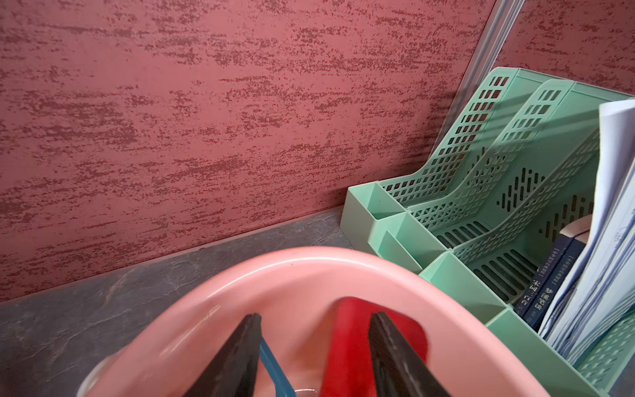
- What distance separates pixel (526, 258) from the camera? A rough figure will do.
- 42 cm
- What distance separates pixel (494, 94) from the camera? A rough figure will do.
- 41 cm
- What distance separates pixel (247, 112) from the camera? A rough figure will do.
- 31 cm
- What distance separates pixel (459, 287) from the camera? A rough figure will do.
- 30 cm
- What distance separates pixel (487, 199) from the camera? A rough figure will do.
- 47 cm
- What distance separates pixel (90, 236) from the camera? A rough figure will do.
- 30 cm
